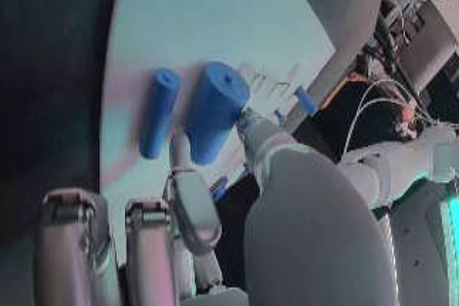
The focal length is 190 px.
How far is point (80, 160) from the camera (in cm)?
9.6
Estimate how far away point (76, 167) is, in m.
0.097
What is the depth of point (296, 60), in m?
0.211
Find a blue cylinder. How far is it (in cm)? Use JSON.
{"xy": [164, 91], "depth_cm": 8.9}
